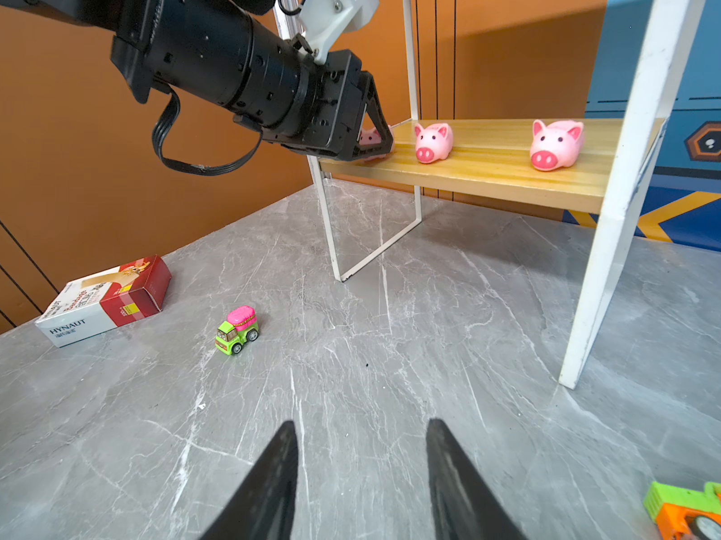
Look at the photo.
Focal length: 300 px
Tell me the distance from the camera to pixel (x=577, y=518). In cm, please. A rough figure will do.
Answer: About 20 centimeters
If I'm looking through this camera, how far away is pixel (x=654, y=211)? In cm, please. A rough figure will do.
Answer: About 42 centimeters
I wonder if pixel (x=212, y=62) is further away from the camera than pixel (x=280, y=422). (Y/N)
Answer: N
